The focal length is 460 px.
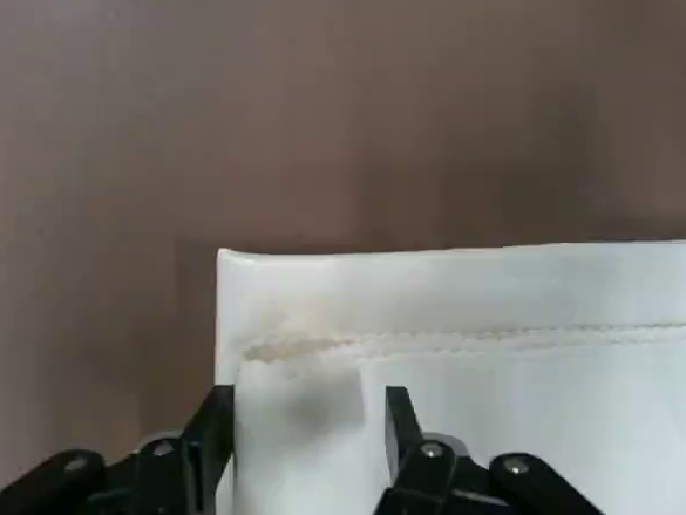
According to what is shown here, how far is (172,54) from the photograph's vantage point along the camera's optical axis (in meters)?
0.179

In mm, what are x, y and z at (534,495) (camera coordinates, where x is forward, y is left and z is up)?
(90, -38, -47)

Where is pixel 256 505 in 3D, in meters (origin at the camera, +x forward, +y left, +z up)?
(0.153, 0.029, -0.084)

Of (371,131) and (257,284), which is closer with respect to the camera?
(257,284)

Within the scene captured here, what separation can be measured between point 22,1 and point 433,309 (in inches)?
7.66

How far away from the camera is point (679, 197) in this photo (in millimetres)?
210

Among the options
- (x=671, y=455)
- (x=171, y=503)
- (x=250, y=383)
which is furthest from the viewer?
(x=671, y=455)

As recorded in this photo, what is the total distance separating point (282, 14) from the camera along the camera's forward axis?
0.187 m

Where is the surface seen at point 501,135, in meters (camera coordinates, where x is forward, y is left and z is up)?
(0.199, -0.069, 0.053)

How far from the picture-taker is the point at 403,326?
6.51 inches

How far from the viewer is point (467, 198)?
0.194 metres

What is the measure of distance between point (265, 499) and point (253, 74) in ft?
0.524

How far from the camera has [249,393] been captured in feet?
0.506

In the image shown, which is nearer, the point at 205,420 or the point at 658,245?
the point at 205,420

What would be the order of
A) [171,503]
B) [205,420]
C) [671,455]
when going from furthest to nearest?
[671,455]
[205,420]
[171,503]

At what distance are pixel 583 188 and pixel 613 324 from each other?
6.3 cm

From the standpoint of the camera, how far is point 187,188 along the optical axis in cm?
17.7

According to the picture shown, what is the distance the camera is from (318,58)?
7.41 inches

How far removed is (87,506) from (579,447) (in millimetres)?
162

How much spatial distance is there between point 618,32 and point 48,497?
10.57 inches

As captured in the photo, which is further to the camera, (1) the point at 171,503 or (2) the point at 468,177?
(2) the point at 468,177

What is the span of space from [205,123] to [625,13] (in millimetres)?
197

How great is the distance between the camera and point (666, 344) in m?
0.178
